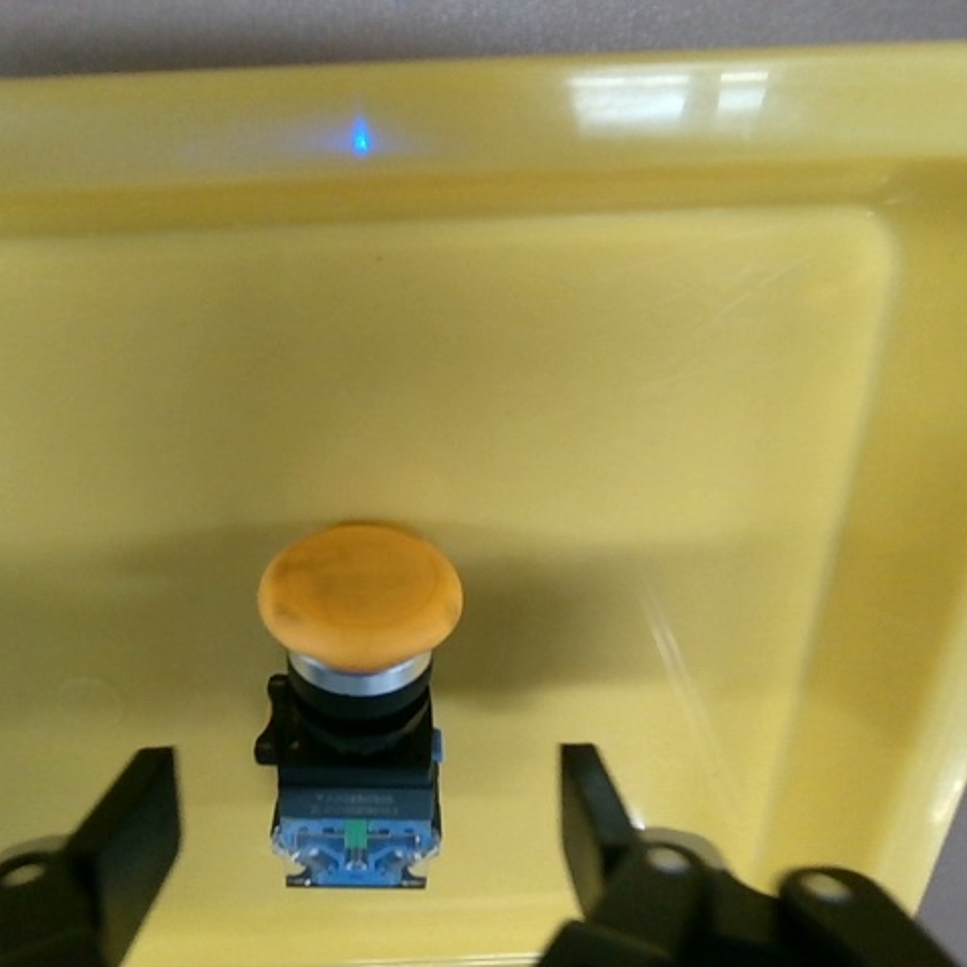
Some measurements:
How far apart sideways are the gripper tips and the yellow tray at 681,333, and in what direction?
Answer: Right 60 millimetres.
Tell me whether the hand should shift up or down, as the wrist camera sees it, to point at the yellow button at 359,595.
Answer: Up.
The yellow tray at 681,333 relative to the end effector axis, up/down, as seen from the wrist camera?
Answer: Up 90 millimetres.
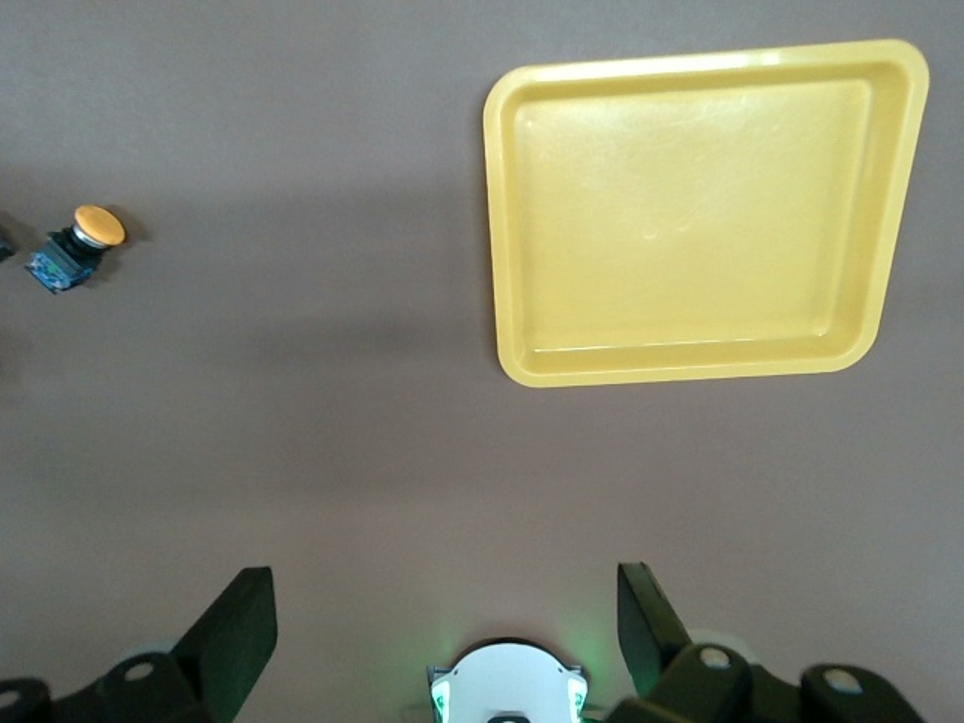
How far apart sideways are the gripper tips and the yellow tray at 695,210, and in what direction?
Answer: Right 192 millimetres.
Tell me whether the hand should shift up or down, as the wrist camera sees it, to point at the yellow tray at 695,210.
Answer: Up.
